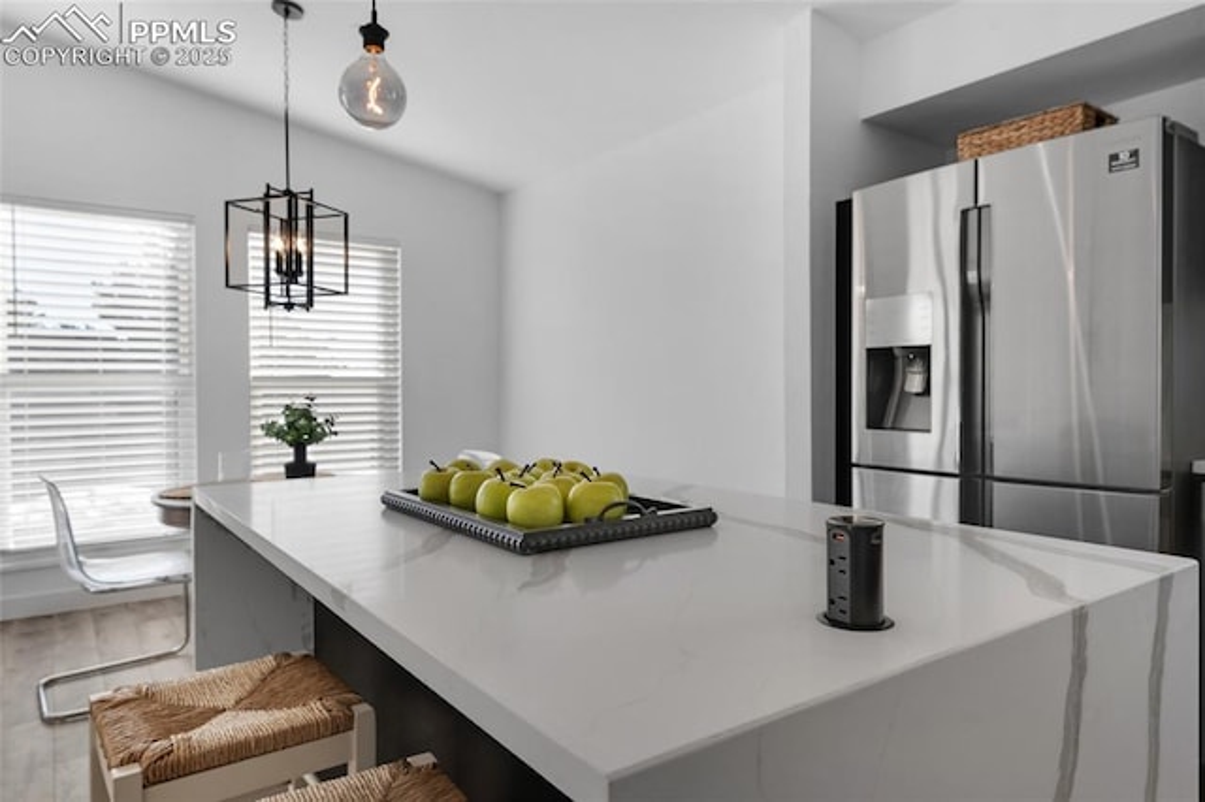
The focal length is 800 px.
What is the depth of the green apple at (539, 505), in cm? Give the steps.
Edge pixels: (506, 505), (565, 505)
Actual size ≈ 10.0 cm
Apparent size = 565 − 506 = 59 px
Depth = focal length × actual size / apparent size = 800 × 10.0 / 59 = 135.6 cm
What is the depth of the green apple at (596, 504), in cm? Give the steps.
Edge pixels: (565, 503), (627, 496)
Actual size ≈ 11.0 cm
Apparent size = √((627 − 565)² + (503 − 496)²) = 62 px
Depth = focal length × actual size / apparent size = 800 × 11.0 / 62 = 141.9 cm
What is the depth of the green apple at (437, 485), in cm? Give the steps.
Edge pixels: (436, 461), (425, 501)
Actual size ≈ 8.7 cm
Apparent size = √((436 − 425)² + (501 − 461)²) = 41 px
Depth = focal length × actual size / apparent size = 800 × 8.7 / 41 = 169.8 cm
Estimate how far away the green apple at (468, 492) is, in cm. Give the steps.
Edge pixels: (452, 477), (490, 477)
Actual size ≈ 7.7 cm
Apparent size = 490 − 452 = 38 px
Depth = focal length × actual size / apparent size = 800 × 7.7 / 38 = 162.1 cm
